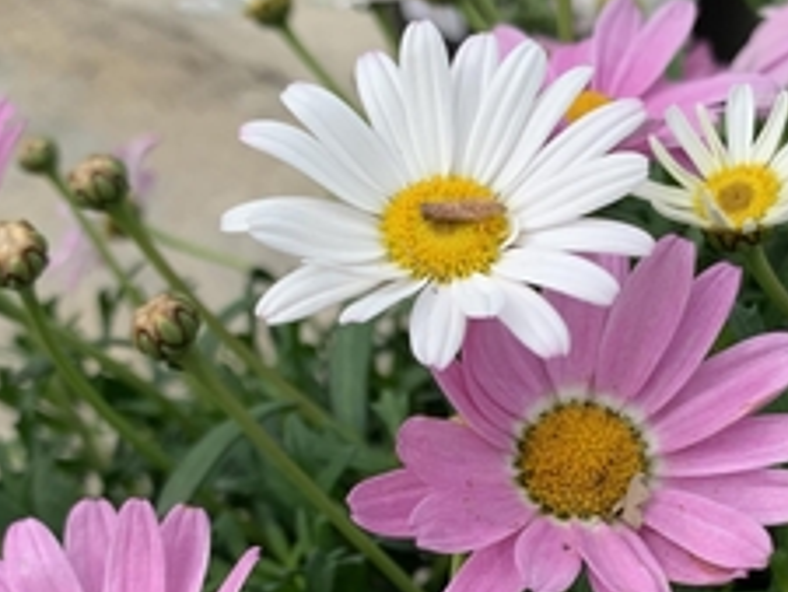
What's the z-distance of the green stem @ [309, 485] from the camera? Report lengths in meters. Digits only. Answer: 0.302
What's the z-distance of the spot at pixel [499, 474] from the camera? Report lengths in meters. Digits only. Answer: 0.284
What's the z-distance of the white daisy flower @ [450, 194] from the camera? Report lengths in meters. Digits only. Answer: 0.286
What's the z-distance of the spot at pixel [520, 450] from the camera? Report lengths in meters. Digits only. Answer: 0.286
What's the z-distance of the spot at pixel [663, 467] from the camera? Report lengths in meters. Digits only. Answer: 0.286
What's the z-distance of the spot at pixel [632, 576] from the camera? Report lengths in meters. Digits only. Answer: 0.277
